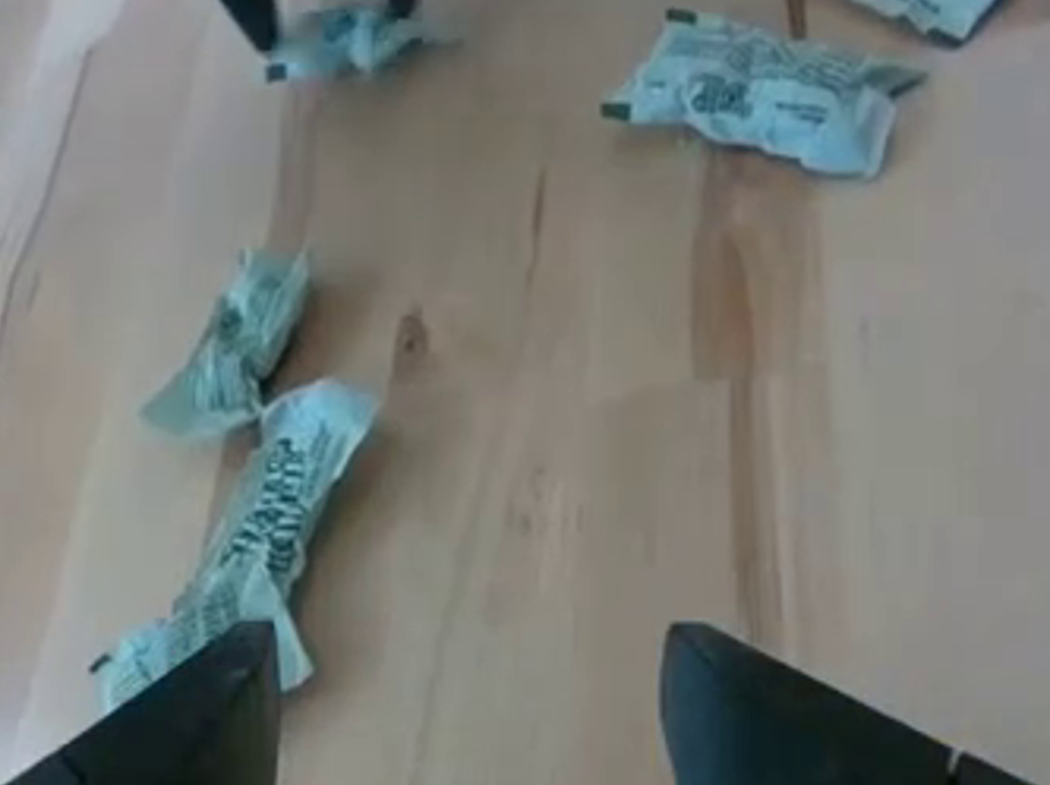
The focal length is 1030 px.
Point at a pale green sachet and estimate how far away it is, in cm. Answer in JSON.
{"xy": [774, 96], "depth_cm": 19.0}
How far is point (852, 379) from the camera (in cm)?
16.9
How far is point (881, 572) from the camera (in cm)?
15.5
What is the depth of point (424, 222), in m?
0.236
